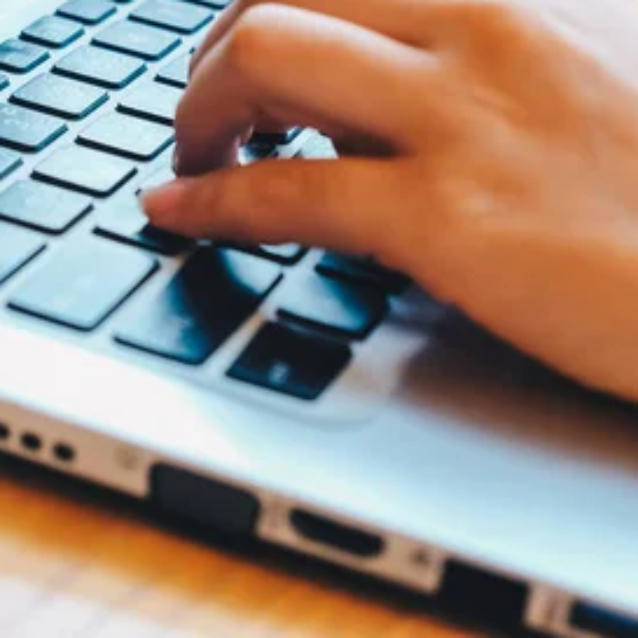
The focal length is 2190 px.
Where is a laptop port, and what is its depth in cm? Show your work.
Pixel: (335, 534)
Endpoints: (290, 517), (382, 550)
Apparent span = sqrt((382 - 290)^2 + (550 - 517)^2) = 98 px
Real span: about 1.4 cm
Distance from the camera = focal length * real span / apparent span = 2190 * 1.4 / 98 = 31.3 cm
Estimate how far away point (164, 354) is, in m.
0.340
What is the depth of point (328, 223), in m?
0.348
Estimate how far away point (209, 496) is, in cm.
32.2
